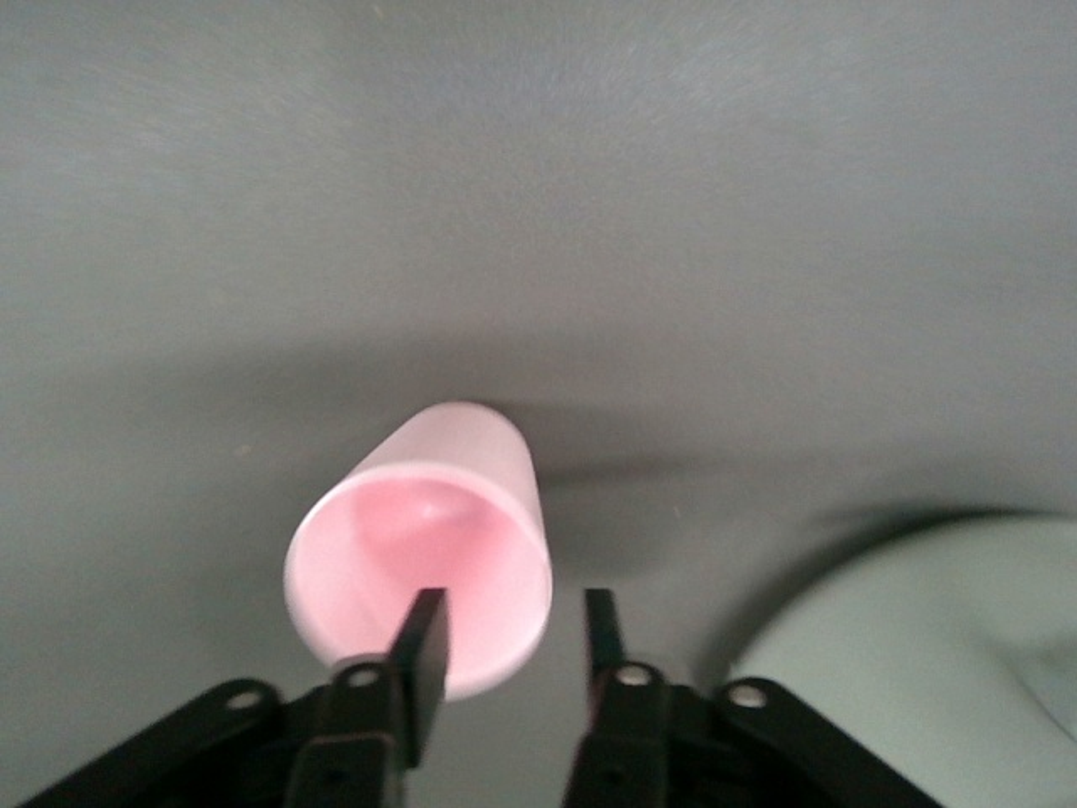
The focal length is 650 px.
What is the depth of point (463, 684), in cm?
18.1
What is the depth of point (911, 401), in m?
0.255
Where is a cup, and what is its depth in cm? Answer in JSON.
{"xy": [440, 505], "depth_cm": 25.0}
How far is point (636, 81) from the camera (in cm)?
21.9
